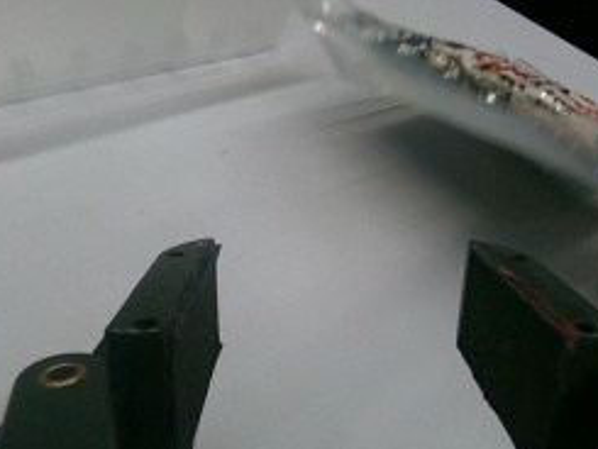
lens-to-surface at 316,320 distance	188 millimetres
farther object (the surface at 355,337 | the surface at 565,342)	The surface at 355,337
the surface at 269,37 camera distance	305 millimetres
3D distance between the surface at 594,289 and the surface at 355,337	135 millimetres
